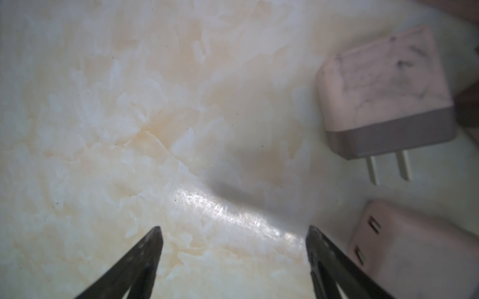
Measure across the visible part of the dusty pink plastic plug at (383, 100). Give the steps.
True size ~ 6.4 cm
Edge pixels: (366, 44), (408, 180)
Size in the image = sqrt((408 - 366)**2 + (180 - 44)**2) = 142 px
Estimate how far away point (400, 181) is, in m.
0.092
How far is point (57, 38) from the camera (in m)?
0.156
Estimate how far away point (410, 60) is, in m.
0.067
